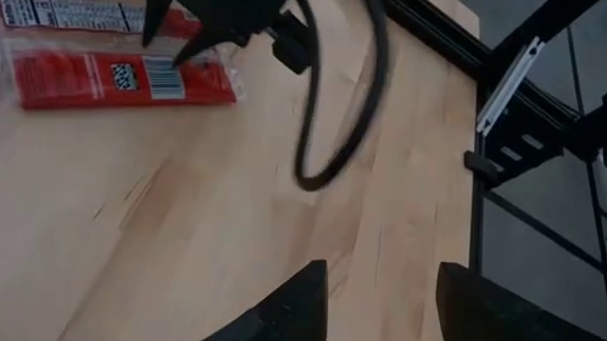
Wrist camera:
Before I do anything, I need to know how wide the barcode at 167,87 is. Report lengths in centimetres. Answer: 2.6
